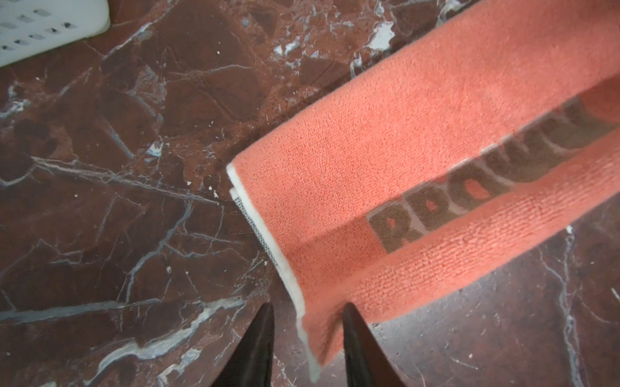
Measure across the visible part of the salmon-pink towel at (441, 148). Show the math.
Real size ≈ 11.6 cm
Endpoints: (387, 58), (508, 260)
Apparent size = √((508 − 387)² + (260 − 58)²) = 235 px
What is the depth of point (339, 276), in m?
0.122
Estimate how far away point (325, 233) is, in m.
0.128
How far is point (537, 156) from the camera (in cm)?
12.8
